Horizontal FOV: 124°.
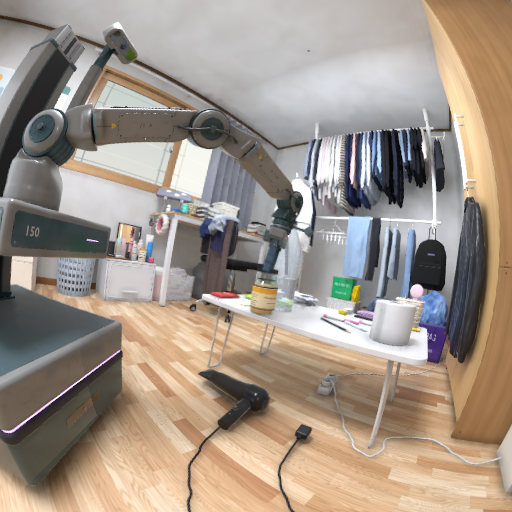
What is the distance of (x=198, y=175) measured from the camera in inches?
96.74

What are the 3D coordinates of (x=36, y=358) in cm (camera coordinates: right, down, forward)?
(-35.0, 16.3, 23.3)

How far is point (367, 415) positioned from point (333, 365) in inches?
18.57

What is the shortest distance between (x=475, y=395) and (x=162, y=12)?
2830 mm

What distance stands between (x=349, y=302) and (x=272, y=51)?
243.5cm

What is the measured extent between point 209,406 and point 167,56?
106.49 inches

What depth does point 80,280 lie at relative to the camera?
1384 mm

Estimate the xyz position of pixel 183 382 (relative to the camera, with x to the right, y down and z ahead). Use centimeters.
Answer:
(-25.8, 45.0, 72.8)

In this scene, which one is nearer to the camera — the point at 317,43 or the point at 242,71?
the point at 317,43

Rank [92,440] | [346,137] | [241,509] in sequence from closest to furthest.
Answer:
1. [241,509]
2. [92,440]
3. [346,137]

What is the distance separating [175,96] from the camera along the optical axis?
2.05 metres

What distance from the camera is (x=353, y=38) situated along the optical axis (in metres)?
1.17

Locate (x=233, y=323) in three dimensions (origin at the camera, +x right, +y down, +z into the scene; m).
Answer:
(-0.166, 0.498, 1.686)

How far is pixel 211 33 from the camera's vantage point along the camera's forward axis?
52.51 inches

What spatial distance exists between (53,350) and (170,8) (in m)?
2.25

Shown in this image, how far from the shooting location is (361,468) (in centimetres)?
36.8

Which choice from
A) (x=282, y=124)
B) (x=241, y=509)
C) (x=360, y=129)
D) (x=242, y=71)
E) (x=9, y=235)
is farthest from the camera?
(x=282, y=124)

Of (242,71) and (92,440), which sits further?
(242,71)

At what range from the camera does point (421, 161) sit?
5.184ft

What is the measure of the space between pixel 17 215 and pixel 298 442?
0.79 m

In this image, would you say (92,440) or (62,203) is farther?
(62,203)

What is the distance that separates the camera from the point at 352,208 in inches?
88.43

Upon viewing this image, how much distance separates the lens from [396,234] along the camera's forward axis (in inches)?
68.76
